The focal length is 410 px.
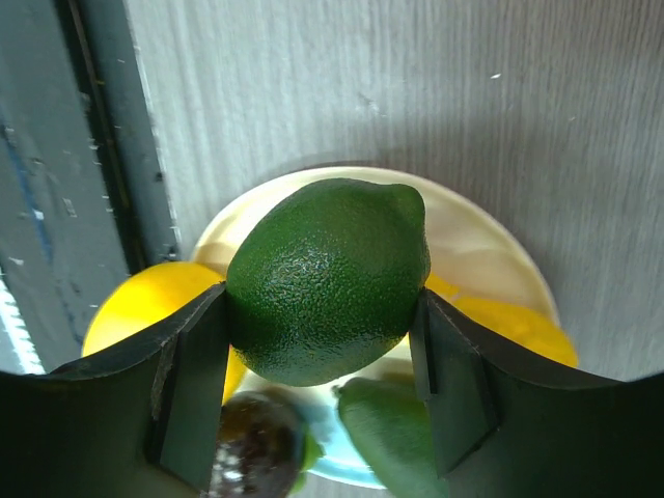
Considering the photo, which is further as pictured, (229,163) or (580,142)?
(229,163)

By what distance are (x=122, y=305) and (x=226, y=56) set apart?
0.415ft

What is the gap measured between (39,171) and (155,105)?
0.319ft

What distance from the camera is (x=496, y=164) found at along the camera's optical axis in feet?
0.603

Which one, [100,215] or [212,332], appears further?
[100,215]

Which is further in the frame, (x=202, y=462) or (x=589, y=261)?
(x=589, y=261)

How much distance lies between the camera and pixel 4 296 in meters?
0.298

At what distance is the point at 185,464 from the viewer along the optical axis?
91mm

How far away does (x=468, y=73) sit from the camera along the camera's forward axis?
0.567ft

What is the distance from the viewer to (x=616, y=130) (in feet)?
0.549

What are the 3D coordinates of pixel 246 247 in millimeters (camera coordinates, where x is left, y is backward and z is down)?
(28, -129, 0)

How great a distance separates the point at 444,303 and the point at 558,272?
0.112 meters

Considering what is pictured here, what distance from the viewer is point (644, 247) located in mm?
182

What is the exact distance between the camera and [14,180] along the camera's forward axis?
253 mm

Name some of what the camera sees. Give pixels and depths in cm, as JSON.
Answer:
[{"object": "cream-and-blue plate", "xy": [487, 239], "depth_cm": 18.8}]

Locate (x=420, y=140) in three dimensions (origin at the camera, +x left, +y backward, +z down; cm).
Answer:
(-4.0, -18.8, -5.0)

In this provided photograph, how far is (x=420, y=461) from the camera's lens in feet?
0.615

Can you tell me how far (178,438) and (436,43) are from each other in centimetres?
17.2
